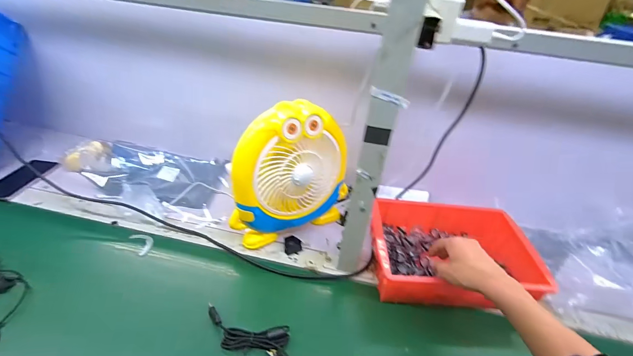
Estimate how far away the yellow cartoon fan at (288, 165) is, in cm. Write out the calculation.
Endpoints: (276, 103), (276, 239)
Actual size ≈ 26.7 cm
Size in the image = 239 − 103 = 136 px
Focal length ≈ 300 px
Distance from the camera = focal length × actual size / size in the image = 300 × 26.7 / 136 = 58.9 cm
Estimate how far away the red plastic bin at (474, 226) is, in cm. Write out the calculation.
Endpoints: (374, 271), (555, 281)
Actual size ≈ 35.1 cm
Size in the image = √((555 − 374)² + (281 − 271)²) = 181 px
Distance from the camera = focal length × actual size / size in the image = 300 × 35.1 / 181 = 58.2 cm
